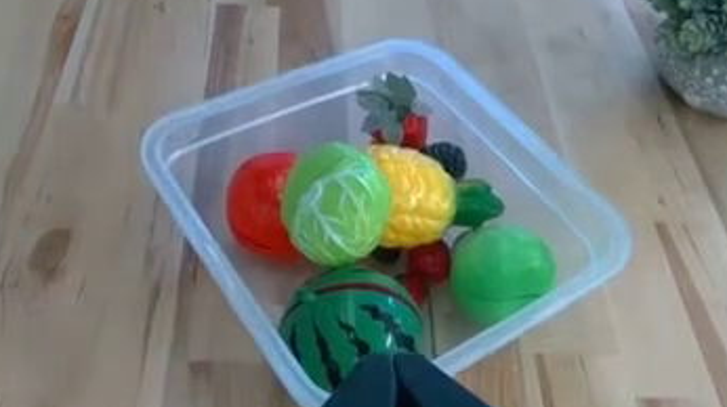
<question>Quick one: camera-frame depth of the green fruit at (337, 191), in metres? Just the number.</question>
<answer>0.284</answer>
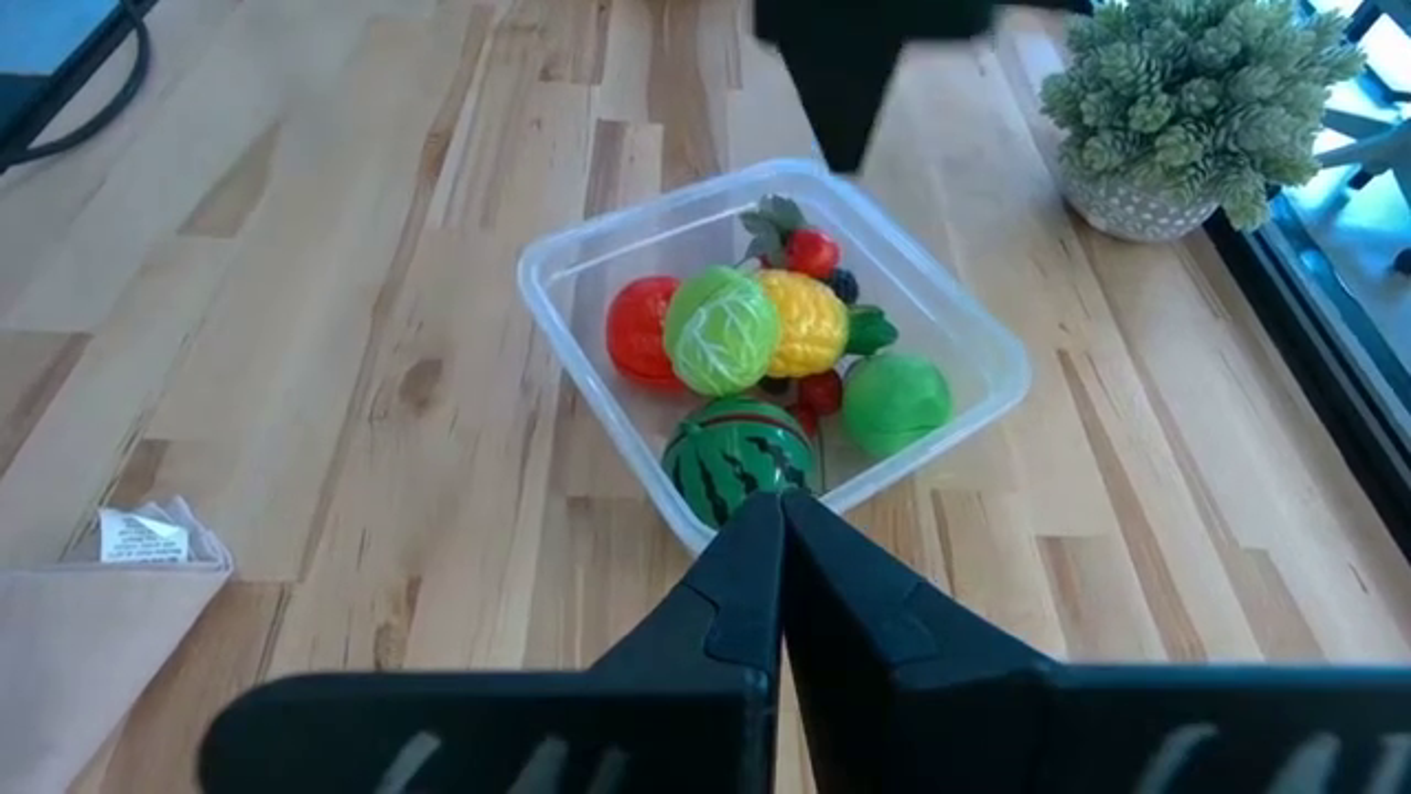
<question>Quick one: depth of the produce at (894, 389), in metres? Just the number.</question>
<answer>0.325</answer>
